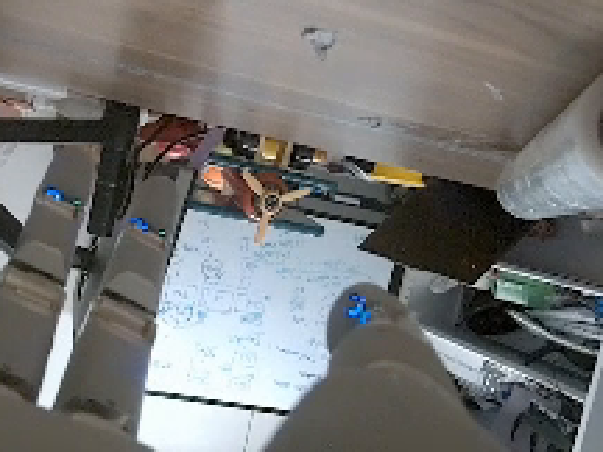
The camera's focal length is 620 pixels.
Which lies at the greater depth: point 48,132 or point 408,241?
point 408,241
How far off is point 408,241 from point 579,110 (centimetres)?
95
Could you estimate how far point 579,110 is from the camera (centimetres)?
26
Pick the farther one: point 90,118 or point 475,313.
point 475,313
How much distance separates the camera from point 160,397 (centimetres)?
263
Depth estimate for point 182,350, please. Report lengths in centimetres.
251
